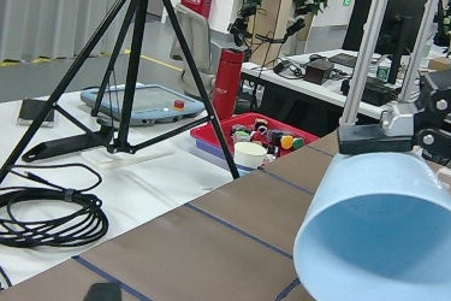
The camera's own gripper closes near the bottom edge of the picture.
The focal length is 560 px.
(1) How far is the cup at column 389, row 251 from my fingertips?
Solution: 12.5 centimeters
